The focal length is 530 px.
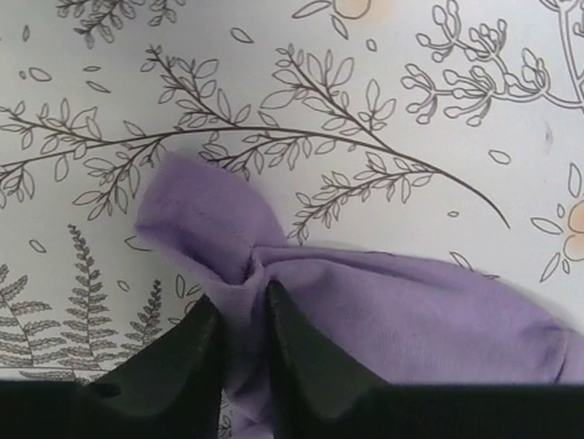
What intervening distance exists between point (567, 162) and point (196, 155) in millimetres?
102

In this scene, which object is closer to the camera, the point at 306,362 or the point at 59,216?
the point at 306,362

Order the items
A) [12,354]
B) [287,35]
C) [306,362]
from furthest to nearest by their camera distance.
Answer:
1. [12,354]
2. [287,35]
3. [306,362]

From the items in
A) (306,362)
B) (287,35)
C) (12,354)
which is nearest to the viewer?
(306,362)

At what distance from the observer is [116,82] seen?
0.414 ft

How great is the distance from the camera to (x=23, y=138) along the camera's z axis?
128 millimetres

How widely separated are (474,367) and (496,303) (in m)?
0.021

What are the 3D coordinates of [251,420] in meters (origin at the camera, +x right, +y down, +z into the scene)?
(-0.013, 0.062, 0.160)

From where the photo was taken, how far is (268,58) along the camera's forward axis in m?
0.129

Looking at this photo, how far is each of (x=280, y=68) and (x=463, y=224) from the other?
0.069 meters

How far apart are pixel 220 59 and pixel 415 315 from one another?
0.296 ft

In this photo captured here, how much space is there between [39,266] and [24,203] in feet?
0.061

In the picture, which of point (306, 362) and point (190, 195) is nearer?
point (306, 362)

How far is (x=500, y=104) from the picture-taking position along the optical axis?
0.142 metres

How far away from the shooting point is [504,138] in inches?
5.73

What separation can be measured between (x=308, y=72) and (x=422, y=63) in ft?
0.095

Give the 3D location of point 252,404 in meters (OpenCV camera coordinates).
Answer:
(-0.012, 0.055, 0.154)

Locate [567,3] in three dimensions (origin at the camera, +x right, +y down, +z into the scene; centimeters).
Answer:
(6.8, -5.3, 13.5)

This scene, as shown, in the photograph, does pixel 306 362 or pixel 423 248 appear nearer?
pixel 306 362

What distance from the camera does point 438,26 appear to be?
0.434 ft

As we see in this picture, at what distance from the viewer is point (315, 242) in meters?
0.149

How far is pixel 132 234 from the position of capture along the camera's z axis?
141 millimetres

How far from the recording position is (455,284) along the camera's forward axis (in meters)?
0.158
